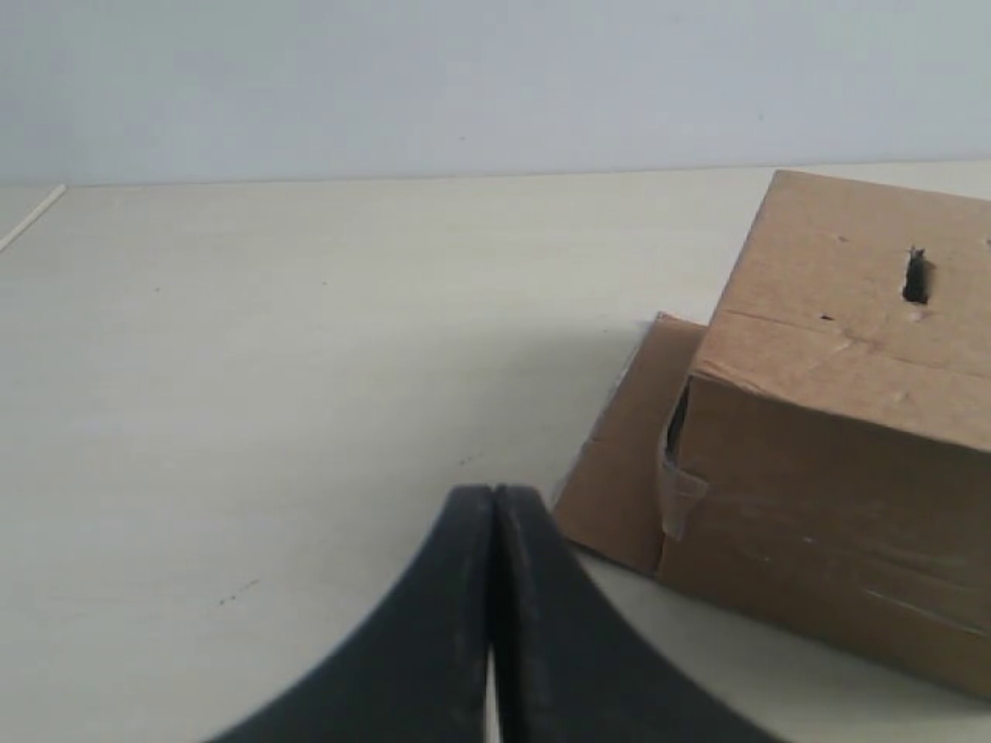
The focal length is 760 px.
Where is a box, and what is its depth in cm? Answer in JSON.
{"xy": [836, 466], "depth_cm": 25.9}
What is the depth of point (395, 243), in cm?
57.5
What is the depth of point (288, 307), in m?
0.51
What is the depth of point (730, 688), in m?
0.29
